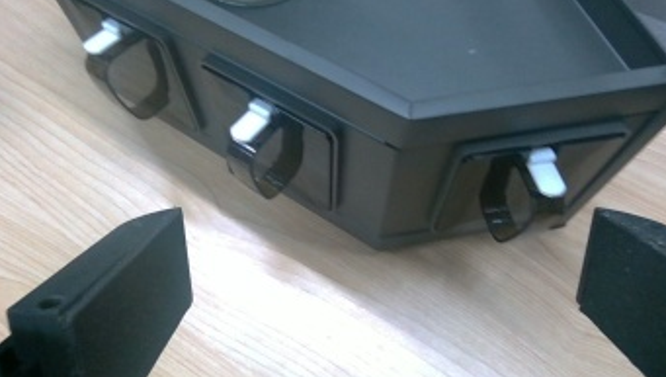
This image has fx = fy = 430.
What depth does the camera see the point at x=565, y=110 at, in cm? Round it. Tell me briefly.
Around 16 centimeters.
The point at x=129, y=18 — depth, in cm? Round it. Tell me briefly.
Around 22 centimeters.
Using depth, how far is the point at x=565, y=110 from the point at x=420, y=237, in cm? Round it. Answer in a sentence.
I get 11 centimeters.
Q: distance between the point at x=198, y=47 and the point at x=122, y=376, in cm? Round it. Tell me briefly.
Close to 17 centimeters.
Distance from camera to the point at x=122, y=376: does it exceed 4.7 centimeters? Yes or no?
Yes
Please tell me the depth of the point at x=243, y=32 as seen from the camera. (in cm) Round it. Tell me briefly.
About 18 centimeters from the camera.
From the camera's point of view, is the point at x=198, y=47 or the point at x=420, y=237 farther away? Answer in a sentence.
That would be the point at x=420, y=237.
So how far away from us is the point at x=250, y=303 in this picture, in cm? Round it. Tell me briefly.
Maybe 24 centimeters.
